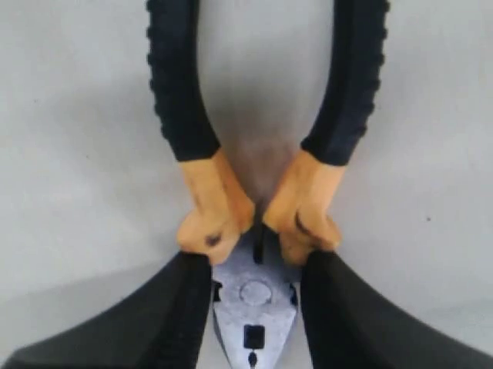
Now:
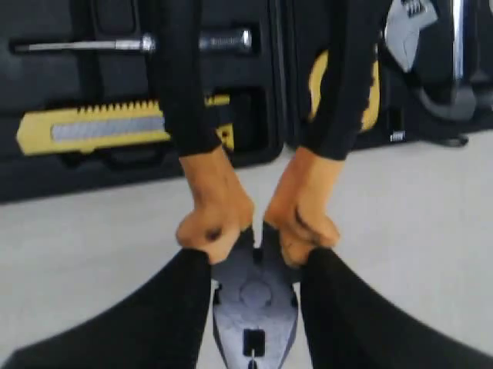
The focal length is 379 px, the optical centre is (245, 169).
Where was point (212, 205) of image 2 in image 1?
moved
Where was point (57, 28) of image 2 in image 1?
out of view
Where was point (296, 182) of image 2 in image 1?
moved
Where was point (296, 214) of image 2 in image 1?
moved
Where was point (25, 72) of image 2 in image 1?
out of view
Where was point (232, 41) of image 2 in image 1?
out of view
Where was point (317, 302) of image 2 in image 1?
on the gripper
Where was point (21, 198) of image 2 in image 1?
out of view
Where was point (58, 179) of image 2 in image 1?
out of view
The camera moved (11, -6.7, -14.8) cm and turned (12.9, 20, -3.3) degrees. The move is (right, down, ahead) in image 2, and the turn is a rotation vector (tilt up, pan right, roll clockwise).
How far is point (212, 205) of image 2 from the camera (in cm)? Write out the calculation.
Same point in image 1: it moved, so can't triangulate
Estimated depth ~ 9.8 cm
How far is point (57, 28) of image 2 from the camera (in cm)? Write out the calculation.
Same point in image 1: out of view, so can't triangulate
Estimated depth ~ 21.1 cm
